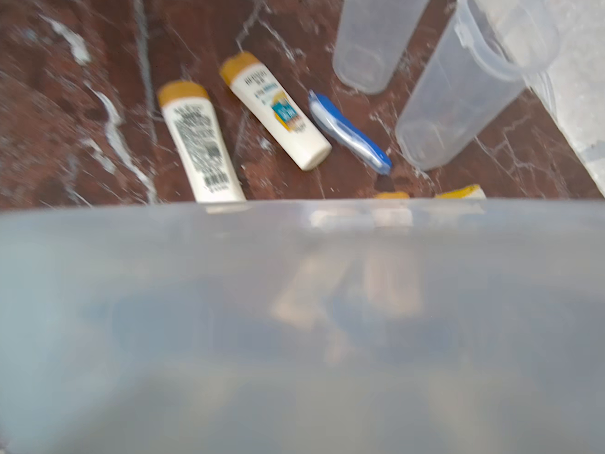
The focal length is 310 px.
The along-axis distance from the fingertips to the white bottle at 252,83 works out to 0.273 metres.
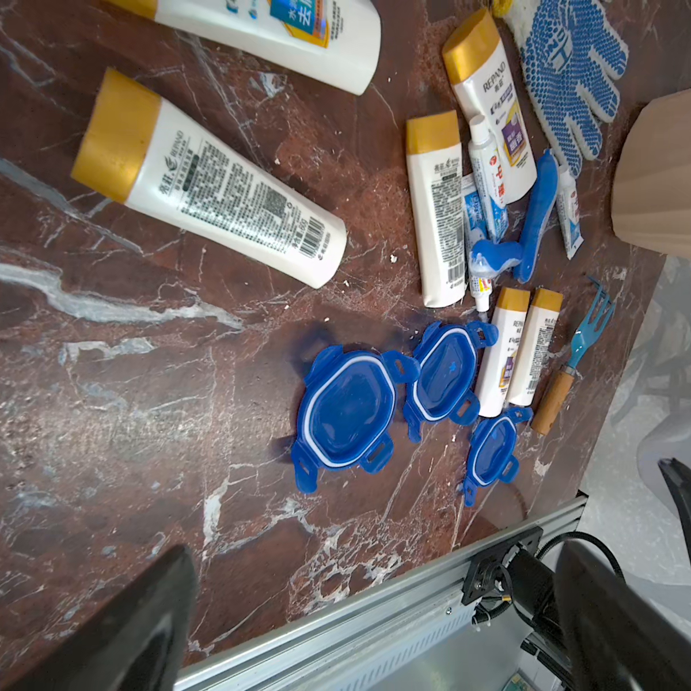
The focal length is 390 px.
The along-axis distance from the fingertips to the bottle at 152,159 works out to 0.103 metres.
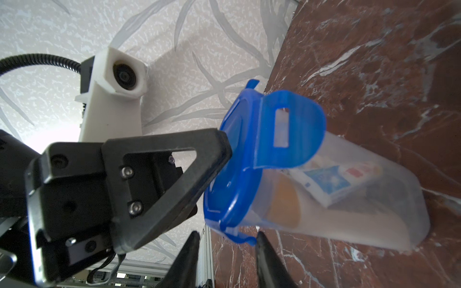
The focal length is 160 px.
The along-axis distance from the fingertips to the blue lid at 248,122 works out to 0.019 metres.
